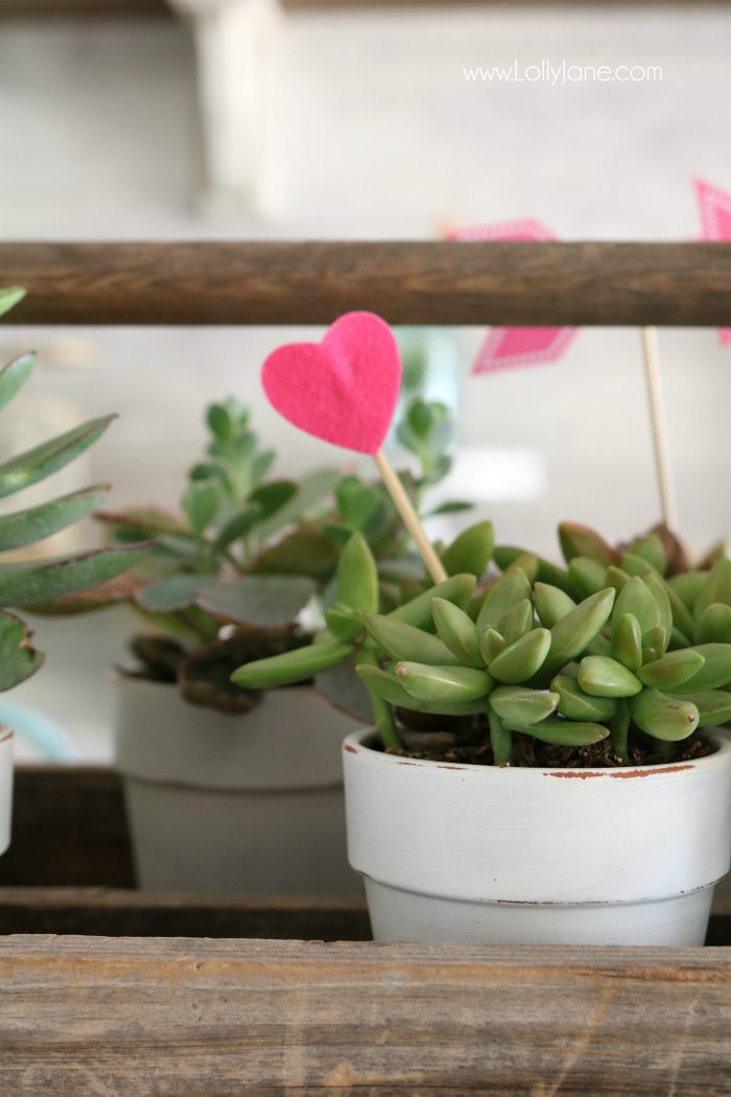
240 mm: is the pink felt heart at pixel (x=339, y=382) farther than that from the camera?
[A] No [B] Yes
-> [B]
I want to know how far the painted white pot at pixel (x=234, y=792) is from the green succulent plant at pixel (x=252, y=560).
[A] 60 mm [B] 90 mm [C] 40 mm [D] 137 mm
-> [B]
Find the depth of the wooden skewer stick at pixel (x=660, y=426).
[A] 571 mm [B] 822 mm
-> [A]
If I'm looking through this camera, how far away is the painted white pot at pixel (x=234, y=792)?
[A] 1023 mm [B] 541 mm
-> [B]
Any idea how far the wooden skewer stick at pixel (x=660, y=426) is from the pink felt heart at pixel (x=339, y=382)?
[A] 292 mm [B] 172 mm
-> [B]
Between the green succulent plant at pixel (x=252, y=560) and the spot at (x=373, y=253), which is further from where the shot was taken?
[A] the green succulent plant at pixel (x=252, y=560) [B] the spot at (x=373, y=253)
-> [A]
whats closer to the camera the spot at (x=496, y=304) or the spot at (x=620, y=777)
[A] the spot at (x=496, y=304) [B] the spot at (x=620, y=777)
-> [B]
